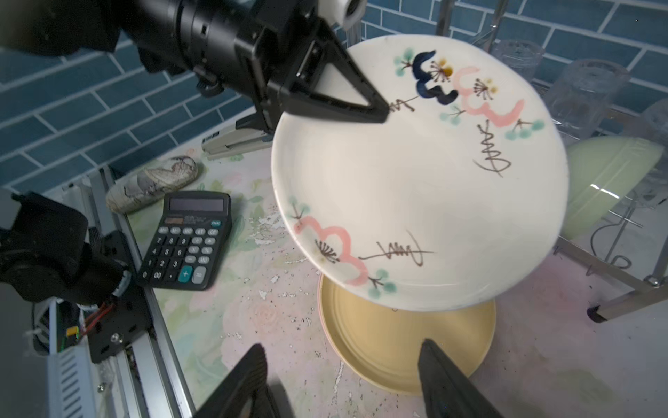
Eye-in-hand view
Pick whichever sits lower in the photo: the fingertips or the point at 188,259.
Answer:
In the photo, the fingertips appear lower than the point at 188,259.
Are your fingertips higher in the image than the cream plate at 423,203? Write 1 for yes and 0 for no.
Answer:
0.
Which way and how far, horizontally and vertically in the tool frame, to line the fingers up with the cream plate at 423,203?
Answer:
In the gripper's frame, pointing the fingers straight at the cream plate at 423,203 calls for a shift of 2.4 in to the right and 0.8 in up.
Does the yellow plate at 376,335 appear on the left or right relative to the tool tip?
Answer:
Should be right.
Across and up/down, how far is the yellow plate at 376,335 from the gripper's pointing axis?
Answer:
Go 1.9 in to the right and 6.5 in down.
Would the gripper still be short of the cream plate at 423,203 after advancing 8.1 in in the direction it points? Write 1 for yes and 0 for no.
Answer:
0
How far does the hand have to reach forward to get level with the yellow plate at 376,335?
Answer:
Approximately 5.4 in.
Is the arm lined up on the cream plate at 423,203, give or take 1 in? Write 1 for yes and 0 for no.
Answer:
0
